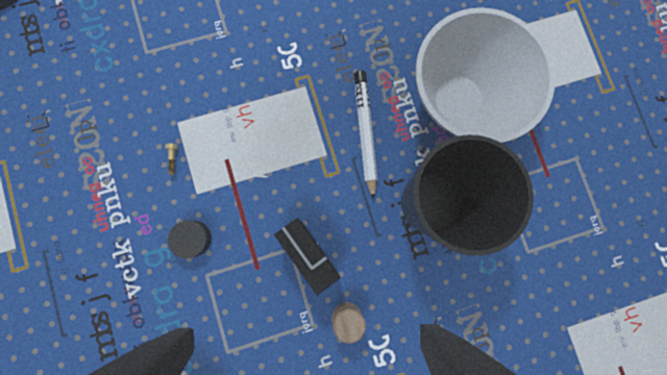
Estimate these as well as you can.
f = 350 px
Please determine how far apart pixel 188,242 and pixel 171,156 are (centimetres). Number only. 6.9
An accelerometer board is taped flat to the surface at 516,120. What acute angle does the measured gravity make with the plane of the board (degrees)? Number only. 25
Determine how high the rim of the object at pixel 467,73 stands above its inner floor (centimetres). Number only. 4.8
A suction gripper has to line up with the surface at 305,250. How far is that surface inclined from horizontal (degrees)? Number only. 0
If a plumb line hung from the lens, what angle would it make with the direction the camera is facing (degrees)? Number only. 7
